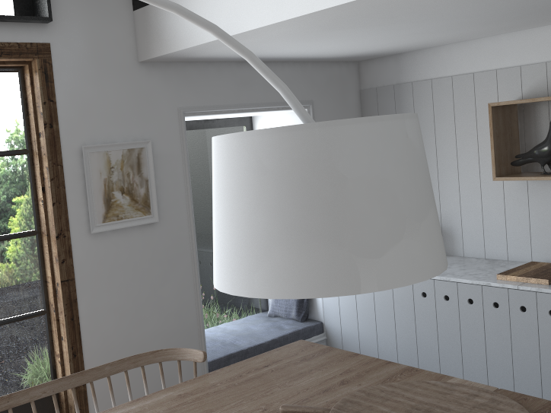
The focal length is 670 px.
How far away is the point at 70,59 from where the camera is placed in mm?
3443

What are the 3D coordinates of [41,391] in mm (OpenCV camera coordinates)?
(-883, 701, 2500)

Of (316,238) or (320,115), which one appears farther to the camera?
(320,115)

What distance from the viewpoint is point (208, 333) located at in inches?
185

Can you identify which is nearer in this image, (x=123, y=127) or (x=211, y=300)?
(x=123, y=127)

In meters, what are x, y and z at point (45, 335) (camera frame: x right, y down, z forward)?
(-1.23, 0.70, 3.54)

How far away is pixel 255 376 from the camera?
2625 mm

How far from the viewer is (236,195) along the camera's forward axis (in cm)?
119

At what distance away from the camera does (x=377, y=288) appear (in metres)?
1.13

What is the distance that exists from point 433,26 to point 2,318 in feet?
8.80

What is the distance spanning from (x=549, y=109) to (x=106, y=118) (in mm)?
2553

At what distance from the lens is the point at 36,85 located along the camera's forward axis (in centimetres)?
336

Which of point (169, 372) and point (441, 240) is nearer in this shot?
point (441, 240)

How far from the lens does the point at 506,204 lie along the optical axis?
433 cm

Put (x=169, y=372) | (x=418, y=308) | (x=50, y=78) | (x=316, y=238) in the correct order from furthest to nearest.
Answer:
(x=418, y=308)
(x=169, y=372)
(x=50, y=78)
(x=316, y=238)

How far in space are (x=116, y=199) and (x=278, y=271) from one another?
2.65 meters

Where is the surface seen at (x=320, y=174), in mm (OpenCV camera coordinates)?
(73, -53, 1122)

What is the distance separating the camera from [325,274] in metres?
1.12

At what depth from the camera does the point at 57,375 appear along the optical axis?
358cm

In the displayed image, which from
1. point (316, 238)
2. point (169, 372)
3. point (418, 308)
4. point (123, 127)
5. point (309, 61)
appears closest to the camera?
point (316, 238)

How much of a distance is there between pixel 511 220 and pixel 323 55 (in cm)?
157

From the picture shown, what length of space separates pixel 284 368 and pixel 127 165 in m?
1.57

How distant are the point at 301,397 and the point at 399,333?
208 cm
